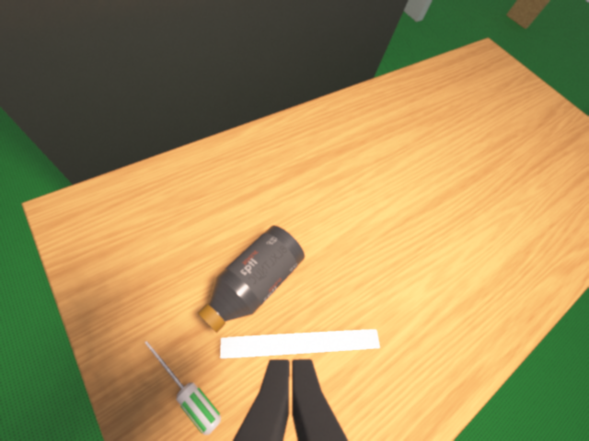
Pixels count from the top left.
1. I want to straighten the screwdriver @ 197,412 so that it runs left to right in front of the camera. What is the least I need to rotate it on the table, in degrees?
Approx. 44°.
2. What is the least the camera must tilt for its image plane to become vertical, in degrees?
Approx. 62°.
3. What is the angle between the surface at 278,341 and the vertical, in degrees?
Approx. 90°.
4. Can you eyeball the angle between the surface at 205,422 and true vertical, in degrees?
Approx. 82°.
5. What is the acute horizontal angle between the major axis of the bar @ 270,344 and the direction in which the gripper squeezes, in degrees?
Approx. 4°.
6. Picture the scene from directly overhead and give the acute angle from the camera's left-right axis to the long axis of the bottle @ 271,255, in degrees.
Approx. 49°.
